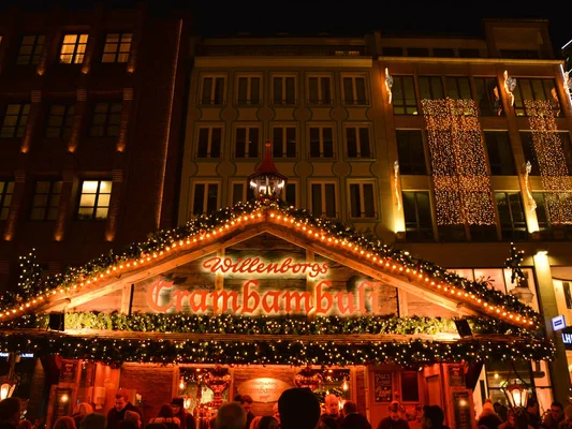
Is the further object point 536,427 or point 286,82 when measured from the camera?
point 286,82

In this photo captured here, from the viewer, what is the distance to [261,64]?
27841 mm

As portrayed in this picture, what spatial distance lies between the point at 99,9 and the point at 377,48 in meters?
16.0

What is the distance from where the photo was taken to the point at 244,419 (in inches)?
154

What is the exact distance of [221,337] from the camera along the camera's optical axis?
1076 centimetres

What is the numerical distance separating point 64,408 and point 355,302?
7144 millimetres

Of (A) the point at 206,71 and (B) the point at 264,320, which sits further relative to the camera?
(A) the point at 206,71

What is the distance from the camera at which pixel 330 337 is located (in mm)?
10922

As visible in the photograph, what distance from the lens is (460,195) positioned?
25152 mm

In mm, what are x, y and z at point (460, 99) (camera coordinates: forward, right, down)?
(27241, 9880, -6517)

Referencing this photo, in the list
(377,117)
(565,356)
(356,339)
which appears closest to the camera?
(356,339)

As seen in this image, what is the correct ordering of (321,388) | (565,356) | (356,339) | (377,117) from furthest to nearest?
(377,117), (565,356), (321,388), (356,339)

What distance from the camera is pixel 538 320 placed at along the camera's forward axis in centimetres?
1105

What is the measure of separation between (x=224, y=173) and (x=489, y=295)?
17.0m

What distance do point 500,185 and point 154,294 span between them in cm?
2053

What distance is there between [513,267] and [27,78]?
24.9 m

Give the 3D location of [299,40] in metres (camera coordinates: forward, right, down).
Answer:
(29.42, 0.85, -10.69)

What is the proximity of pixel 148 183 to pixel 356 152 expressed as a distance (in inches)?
437

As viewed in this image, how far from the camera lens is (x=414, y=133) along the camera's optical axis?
87.8ft

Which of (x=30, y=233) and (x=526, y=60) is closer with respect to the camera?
(x=30, y=233)

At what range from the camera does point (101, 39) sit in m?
26.5

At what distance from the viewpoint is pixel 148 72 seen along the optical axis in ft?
86.8

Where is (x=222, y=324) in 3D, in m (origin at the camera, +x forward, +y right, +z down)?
(11.02, -1.46, 2.53)
